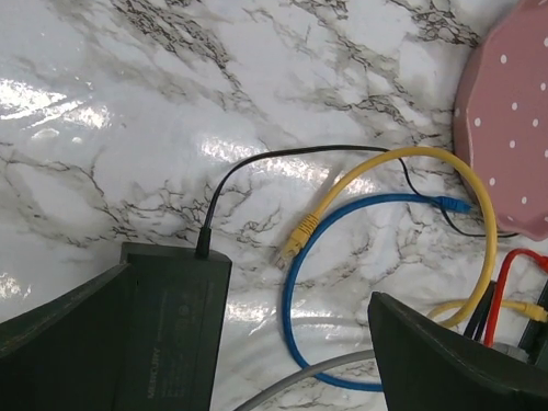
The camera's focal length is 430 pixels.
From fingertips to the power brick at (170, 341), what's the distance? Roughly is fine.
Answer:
Right now, the power brick at (170, 341) is 10 centimeters from the gripper tips.
